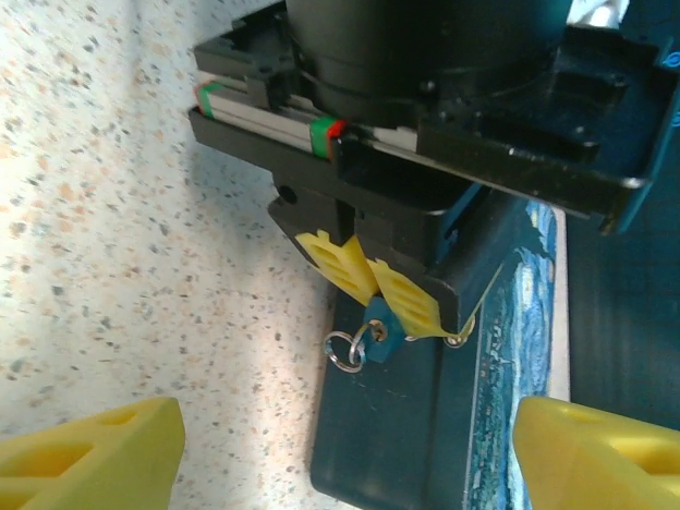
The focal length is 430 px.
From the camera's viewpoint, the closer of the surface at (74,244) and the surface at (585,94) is the surface at (585,94).
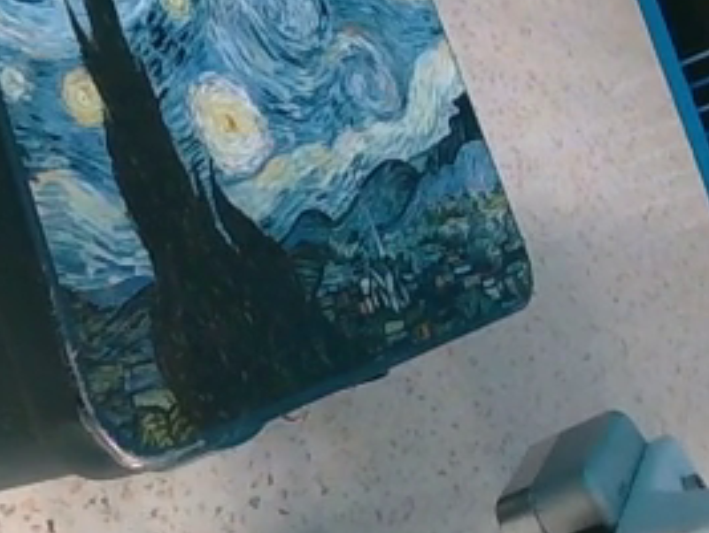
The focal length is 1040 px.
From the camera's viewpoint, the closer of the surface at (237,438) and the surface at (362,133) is the surface at (237,438).
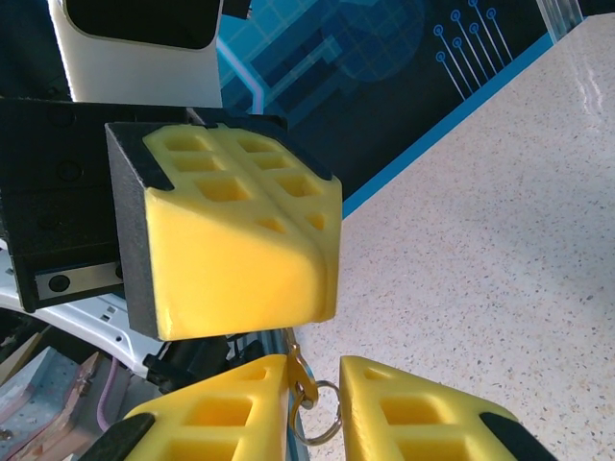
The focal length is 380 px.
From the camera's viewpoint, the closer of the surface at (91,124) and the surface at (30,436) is the surface at (91,124).
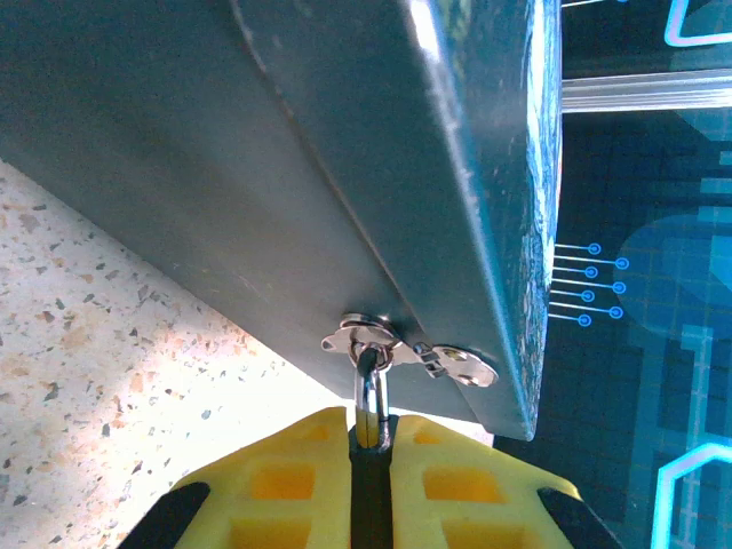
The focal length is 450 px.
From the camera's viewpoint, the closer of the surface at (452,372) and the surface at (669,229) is the surface at (452,372).
